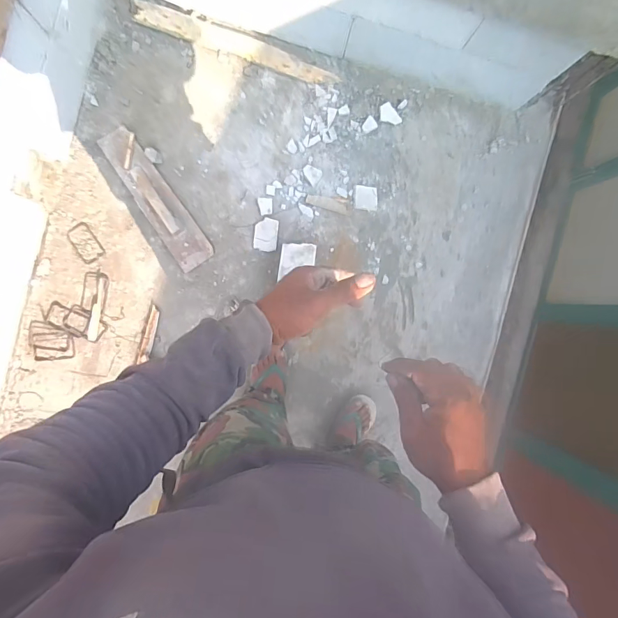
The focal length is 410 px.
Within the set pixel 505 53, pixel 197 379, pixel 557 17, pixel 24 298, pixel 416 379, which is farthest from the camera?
pixel 24 298

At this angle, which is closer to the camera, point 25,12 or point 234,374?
point 234,374

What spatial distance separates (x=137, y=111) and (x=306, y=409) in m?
1.125

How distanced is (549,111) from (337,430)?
4.221 ft

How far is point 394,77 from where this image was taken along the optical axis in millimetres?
1368

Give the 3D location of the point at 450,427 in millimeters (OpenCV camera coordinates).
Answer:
(141, 118, 410)

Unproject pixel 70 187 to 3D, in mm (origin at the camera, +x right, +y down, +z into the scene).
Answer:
(-778, -395, 1353)

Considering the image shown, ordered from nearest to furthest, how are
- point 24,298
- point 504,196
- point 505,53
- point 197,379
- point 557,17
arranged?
point 197,379, point 557,17, point 505,53, point 24,298, point 504,196

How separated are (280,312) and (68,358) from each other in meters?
1.161

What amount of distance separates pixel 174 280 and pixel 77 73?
27.17 inches

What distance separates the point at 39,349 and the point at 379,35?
4.742 ft

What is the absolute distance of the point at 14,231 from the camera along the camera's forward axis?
1.166 meters

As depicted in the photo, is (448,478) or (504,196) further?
(504,196)

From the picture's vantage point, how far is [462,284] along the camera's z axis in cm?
143.1

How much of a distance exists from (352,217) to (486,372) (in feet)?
2.344

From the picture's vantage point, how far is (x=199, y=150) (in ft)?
4.497

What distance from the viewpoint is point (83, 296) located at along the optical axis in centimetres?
133.0

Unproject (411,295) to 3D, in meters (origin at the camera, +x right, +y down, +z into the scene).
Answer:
(0.351, -0.047, 1.421)

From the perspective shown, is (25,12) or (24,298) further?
(24,298)

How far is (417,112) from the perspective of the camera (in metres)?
1.396

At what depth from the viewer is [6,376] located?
1.290 m

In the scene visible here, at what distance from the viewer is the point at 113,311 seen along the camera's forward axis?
4.405ft

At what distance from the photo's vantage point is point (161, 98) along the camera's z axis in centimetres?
135.9
